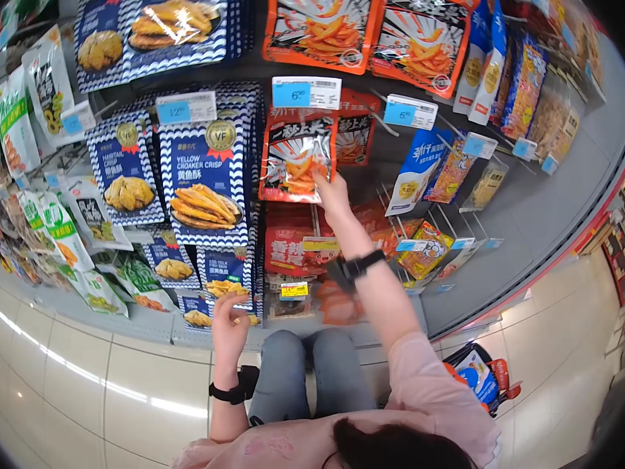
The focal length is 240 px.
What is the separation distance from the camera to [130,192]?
1.229 feet

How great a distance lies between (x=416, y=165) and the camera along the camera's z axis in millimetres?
462

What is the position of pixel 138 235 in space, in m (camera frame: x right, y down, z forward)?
(-0.407, 0.006, 0.456)

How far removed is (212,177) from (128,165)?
199 millimetres

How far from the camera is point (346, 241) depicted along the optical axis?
38.9 cm

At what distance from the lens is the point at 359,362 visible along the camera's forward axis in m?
0.60

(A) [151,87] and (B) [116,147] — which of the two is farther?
(A) [151,87]

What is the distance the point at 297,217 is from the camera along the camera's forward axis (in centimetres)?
63.0

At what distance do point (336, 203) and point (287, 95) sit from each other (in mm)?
198

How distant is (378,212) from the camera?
2.440ft

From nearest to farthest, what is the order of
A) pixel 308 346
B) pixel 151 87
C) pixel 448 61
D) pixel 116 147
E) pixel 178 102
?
pixel 178 102 → pixel 448 61 → pixel 116 147 → pixel 151 87 → pixel 308 346

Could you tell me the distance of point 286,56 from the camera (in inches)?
11.00

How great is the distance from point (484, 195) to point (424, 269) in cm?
34.6

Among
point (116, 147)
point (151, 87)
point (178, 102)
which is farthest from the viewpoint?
point (151, 87)

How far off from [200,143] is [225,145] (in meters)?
0.04

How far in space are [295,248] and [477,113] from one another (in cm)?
53.8

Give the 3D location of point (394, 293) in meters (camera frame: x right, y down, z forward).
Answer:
(0.127, 0.089, 0.346)

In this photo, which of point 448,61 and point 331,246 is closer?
point 448,61

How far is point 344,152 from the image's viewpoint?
0.63 m

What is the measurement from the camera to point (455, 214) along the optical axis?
1.04 metres

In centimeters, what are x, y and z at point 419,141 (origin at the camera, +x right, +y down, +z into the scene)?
(21.9, -18.4, 42.2)

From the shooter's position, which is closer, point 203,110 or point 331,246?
point 203,110

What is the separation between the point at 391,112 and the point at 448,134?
0.29m
